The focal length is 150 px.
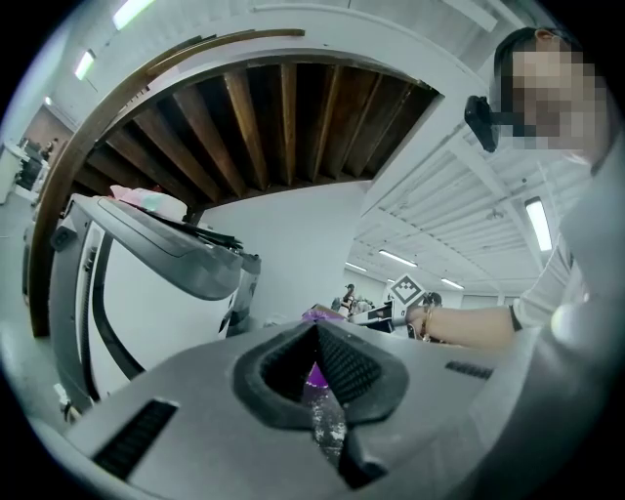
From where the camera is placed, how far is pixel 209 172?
1.091 m

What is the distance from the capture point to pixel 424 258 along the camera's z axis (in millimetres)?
3498

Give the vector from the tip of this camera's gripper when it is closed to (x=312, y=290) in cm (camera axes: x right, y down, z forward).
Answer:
(-1.3, 38.9, 137.9)

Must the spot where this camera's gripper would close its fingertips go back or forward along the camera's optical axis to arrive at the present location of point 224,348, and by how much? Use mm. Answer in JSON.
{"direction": "back", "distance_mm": 50}

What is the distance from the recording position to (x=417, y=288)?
28.3 cm

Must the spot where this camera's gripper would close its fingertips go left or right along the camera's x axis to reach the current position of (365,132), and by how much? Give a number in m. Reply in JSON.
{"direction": "right", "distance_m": 0.454}

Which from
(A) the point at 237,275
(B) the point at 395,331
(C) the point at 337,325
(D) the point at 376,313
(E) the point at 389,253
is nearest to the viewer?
(C) the point at 337,325

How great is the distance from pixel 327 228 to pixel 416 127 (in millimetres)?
1277

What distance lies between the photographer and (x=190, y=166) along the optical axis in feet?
2.934

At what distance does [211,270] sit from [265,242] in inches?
46.72

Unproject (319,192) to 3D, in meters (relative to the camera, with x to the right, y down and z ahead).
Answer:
(0.073, -0.634, 1.640)

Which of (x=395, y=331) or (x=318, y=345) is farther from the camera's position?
(x=395, y=331)

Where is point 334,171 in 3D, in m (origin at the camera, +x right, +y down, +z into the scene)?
(0.234, -0.856, 1.534)

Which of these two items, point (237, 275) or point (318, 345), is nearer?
point (318, 345)

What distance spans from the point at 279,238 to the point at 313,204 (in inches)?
21.17

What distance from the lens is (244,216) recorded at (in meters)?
1.493

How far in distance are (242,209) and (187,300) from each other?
144.8cm

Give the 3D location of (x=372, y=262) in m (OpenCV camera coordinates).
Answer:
(1.935, 0.473, 4.636)

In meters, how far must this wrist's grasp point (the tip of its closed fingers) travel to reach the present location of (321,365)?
0.039

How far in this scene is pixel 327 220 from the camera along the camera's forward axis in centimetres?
161.7

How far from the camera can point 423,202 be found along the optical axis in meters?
1.844

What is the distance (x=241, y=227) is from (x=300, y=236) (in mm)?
637

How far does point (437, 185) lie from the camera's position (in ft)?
4.712

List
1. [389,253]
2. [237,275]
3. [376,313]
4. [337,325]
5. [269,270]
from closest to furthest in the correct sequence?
[337,325] → [376,313] → [237,275] → [269,270] → [389,253]

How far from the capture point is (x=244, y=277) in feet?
3.162

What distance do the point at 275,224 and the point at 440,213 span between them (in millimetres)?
2425
